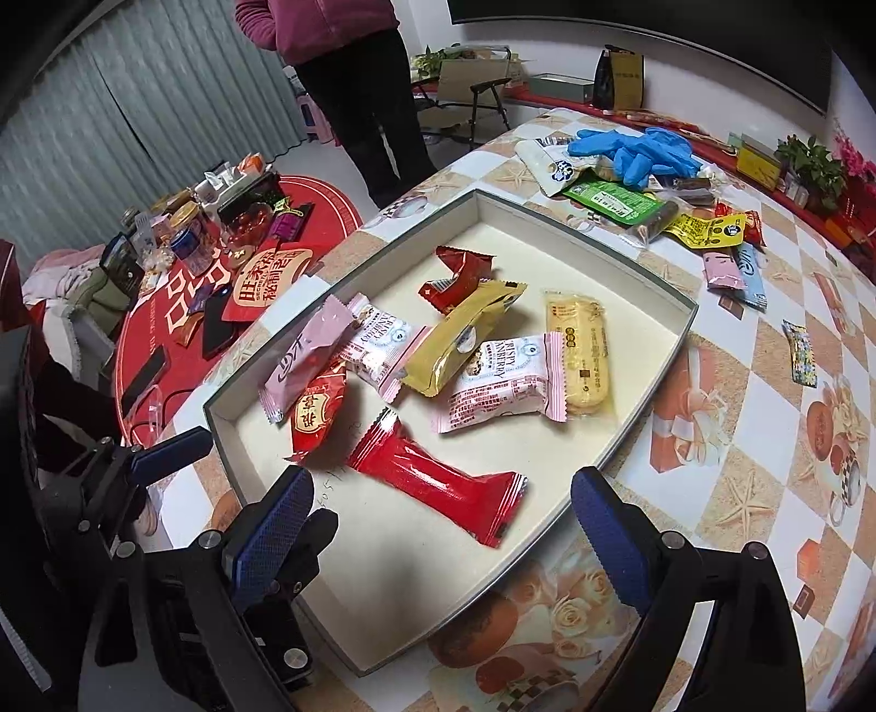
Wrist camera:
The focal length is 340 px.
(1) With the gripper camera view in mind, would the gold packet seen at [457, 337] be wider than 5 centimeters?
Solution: no
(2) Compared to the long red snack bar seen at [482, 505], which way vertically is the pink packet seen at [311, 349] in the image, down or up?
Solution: up
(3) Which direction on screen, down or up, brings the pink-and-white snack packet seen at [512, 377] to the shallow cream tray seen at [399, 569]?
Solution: down
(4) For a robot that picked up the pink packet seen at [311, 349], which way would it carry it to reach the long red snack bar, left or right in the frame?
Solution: right
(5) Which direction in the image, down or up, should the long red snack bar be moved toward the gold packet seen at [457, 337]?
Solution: up
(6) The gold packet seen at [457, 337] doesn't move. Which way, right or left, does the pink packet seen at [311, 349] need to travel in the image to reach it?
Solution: right
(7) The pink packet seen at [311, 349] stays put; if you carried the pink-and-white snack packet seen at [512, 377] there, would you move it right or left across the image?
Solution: left
